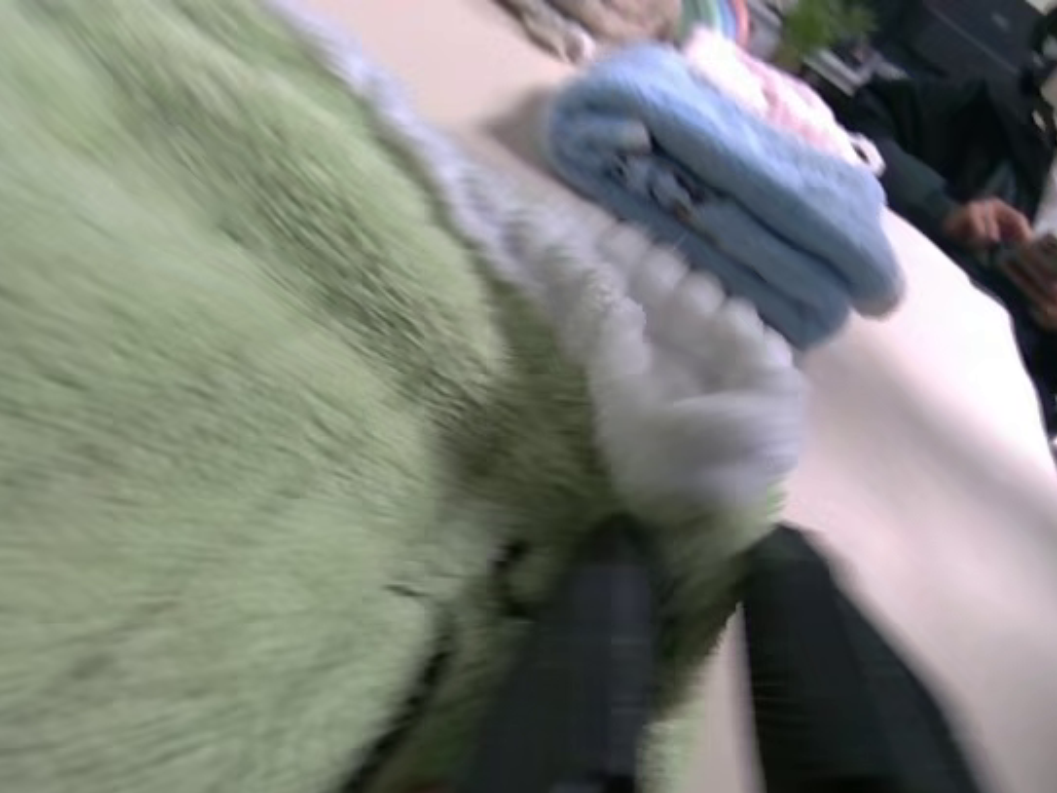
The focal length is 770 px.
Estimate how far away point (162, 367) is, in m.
0.080
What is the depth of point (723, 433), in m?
0.090
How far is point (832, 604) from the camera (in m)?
0.077
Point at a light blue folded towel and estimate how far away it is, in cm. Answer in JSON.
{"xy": [728, 158], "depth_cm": 28.3}
